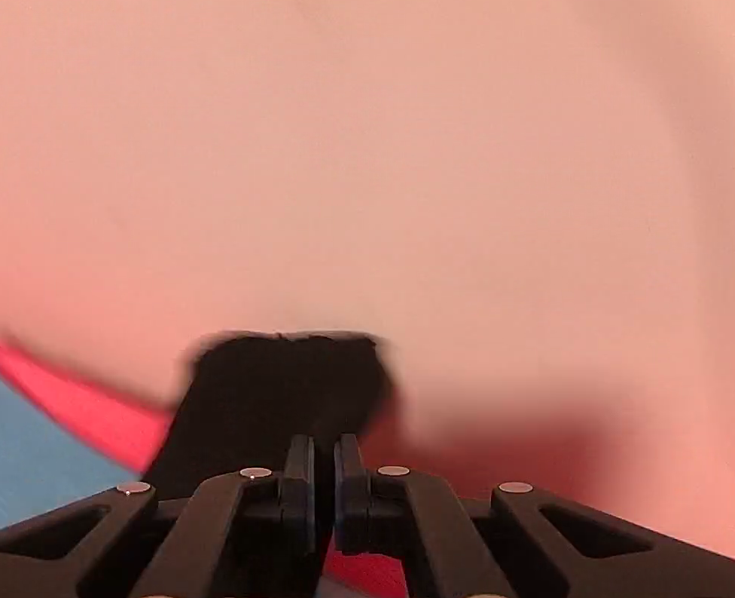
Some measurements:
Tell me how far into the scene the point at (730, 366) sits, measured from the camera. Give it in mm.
148 millimeters

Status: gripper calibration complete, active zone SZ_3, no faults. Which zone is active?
SZ_3

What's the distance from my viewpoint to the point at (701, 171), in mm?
125 millimeters

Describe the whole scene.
A dark two-fingered gripper reaches in from the bottom of a blurry close-up view. Behind it is a black object against a smooth, pale pinkish surface. Red areas show on both sides of the black object, and there is a blue patch at the lower left.

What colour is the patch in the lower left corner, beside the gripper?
Greyish blue

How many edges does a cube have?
A cube has twelve edges.

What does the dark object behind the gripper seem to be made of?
It looks like a soft black fabric, though the blur makes it hard to be certain.

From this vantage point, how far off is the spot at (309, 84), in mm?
171 millimeters

